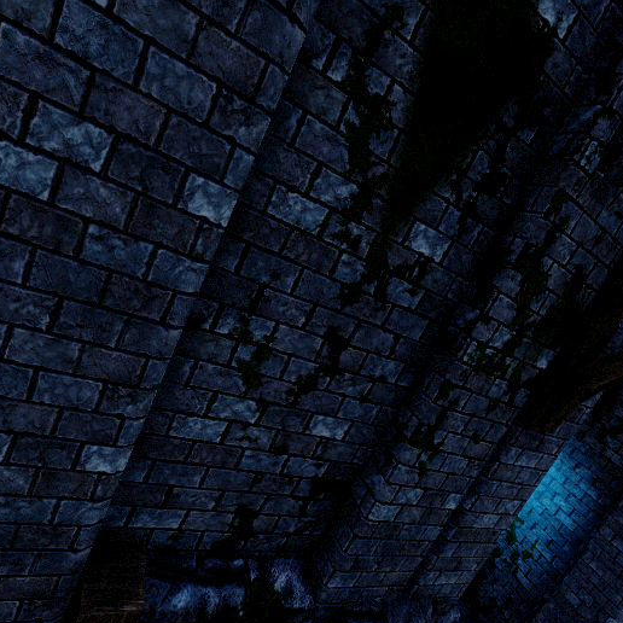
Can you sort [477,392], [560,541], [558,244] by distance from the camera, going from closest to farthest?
[558,244]
[477,392]
[560,541]

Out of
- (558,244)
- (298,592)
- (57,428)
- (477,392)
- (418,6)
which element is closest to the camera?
(57,428)

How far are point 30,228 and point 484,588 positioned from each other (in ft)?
34.8

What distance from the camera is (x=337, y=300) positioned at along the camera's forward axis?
8.43ft

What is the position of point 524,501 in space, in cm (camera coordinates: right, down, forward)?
(212, 189, 392)

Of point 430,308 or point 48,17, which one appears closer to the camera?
point 48,17

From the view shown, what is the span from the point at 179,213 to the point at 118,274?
1.29ft

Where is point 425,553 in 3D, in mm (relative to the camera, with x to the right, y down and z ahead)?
(1048, 2233, 3614)

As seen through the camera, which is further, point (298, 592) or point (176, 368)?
point (298, 592)

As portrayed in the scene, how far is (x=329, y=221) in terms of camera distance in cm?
234

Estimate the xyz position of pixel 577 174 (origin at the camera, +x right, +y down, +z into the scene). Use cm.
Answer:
(172, -89, 253)

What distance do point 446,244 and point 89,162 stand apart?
2191 mm

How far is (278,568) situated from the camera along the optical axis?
327cm

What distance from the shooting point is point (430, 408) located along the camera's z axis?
9.56ft

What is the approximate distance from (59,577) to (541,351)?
3.62m

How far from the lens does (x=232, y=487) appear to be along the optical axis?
285 cm

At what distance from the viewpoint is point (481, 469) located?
342 cm

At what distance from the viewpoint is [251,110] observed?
5.54 ft

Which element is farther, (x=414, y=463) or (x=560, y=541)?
(x=560, y=541)

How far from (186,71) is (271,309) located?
132 centimetres

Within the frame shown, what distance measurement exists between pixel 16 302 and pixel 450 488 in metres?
3.39

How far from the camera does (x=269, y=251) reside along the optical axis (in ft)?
7.45

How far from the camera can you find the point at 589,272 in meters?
2.94
